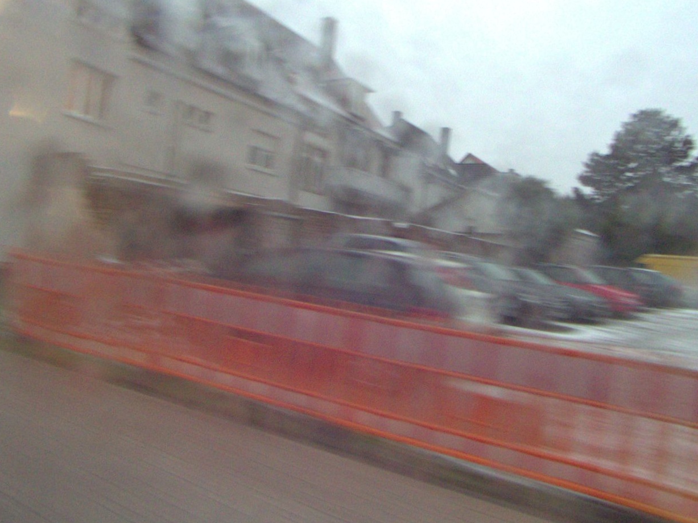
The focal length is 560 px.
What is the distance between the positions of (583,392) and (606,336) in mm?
10258

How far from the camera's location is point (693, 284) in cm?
2509

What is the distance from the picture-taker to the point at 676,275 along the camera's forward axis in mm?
25633

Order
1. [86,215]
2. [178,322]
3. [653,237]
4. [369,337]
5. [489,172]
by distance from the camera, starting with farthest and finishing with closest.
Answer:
[489,172]
[653,237]
[86,215]
[178,322]
[369,337]

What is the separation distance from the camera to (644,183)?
4503cm

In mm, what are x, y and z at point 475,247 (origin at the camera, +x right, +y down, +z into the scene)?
(4791, -500, 21150)

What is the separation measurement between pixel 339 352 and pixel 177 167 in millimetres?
14934

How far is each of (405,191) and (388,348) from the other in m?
27.0

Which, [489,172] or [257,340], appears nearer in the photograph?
[257,340]

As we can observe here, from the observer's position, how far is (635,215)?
101 ft

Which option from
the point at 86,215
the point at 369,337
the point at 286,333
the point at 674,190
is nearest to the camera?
the point at 369,337

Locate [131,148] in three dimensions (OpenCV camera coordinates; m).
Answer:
(-6.43, -3.19, 16.78)

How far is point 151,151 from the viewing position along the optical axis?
17.3 meters

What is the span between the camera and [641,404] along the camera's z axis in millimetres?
3526

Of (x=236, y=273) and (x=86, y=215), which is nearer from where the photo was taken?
(x=236, y=273)

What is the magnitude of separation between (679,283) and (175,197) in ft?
62.2

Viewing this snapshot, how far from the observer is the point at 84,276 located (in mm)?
5762

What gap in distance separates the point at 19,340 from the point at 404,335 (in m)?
4.57

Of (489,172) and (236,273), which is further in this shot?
(489,172)

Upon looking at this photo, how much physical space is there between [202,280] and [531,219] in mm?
20127

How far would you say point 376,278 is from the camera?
451 cm

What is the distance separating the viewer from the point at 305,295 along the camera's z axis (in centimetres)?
479

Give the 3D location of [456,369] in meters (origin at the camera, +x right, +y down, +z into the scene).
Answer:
(0.80, 0.77, 4.12)
